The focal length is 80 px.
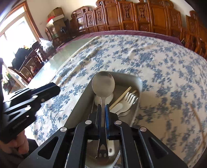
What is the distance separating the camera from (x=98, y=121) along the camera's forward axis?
0.084 meters

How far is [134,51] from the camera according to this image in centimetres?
32.2

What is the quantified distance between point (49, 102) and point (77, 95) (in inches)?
5.59

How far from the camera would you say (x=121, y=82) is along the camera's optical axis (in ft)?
0.679

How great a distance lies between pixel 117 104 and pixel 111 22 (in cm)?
132.1

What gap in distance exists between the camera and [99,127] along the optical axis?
0.247 feet

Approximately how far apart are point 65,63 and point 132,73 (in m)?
0.387

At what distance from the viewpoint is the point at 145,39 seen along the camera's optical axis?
0.391m

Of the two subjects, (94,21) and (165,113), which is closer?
(165,113)

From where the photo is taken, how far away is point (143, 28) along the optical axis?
30.45 inches

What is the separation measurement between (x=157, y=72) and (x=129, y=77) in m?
0.133

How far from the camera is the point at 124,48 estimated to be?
14.14 inches

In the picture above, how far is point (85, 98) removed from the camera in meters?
0.191

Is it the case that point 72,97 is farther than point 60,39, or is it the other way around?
point 60,39

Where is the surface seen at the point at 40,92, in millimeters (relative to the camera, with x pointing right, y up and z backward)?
(-97, -9, -97)

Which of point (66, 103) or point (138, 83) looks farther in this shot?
point (66, 103)

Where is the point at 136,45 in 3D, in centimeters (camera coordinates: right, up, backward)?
(17.9, 22.4, -35.7)
